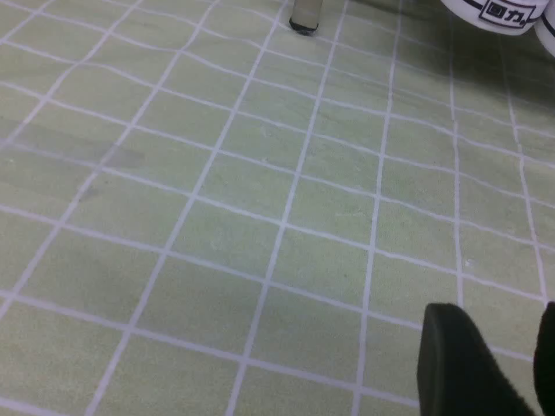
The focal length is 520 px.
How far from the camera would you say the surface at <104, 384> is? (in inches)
around 7.8 in
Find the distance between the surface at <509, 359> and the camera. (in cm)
around 24.0 cm
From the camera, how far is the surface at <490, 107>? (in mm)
around 389 mm
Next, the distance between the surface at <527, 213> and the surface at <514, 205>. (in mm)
around 9 mm
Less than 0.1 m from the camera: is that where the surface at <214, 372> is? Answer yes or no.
no
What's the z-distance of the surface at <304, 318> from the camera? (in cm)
around 23.4 cm
